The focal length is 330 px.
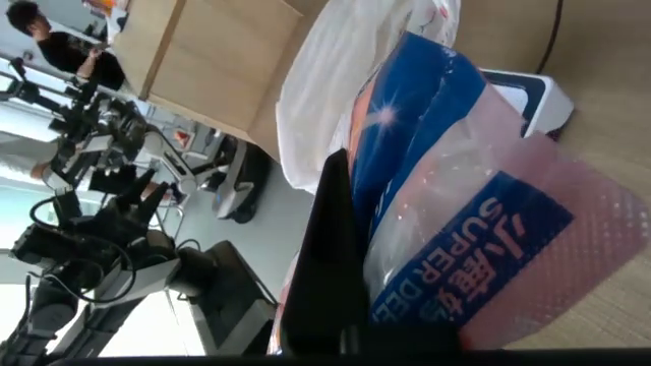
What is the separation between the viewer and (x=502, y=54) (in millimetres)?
413

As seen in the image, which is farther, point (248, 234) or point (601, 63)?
point (248, 234)

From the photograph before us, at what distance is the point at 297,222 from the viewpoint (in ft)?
5.770

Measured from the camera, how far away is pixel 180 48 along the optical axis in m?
0.713

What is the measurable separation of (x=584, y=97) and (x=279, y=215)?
1.667 metres

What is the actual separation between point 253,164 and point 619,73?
6.124 ft

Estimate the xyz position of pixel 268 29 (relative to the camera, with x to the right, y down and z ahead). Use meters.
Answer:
(-0.133, -0.360, 0.786)

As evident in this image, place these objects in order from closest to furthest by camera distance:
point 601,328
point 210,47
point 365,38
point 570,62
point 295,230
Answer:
1. point 601,328
2. point 570,62
3. point 365,38
4. point 210,47
5. point 295,230

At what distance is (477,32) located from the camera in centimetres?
44.9

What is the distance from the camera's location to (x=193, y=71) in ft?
2.437

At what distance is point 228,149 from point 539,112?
201.4cm

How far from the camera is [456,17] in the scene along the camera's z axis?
424 mm

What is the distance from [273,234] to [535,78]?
66.35 inches

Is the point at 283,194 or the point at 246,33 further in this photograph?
the point at 283,194

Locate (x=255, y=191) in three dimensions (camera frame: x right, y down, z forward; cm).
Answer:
(-41.9, 5.7, 204.1)

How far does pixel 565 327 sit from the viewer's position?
29.2cm

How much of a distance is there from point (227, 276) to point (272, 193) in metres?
1.321

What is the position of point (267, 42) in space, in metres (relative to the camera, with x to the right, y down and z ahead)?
(-0.137, -0.335, 0.796)

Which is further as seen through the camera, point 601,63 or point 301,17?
point 301,17

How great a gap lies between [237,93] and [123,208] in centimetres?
37.0

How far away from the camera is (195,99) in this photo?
0.769 metres

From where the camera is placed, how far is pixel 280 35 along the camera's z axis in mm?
804

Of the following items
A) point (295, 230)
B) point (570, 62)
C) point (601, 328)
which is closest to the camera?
point (601, 328)
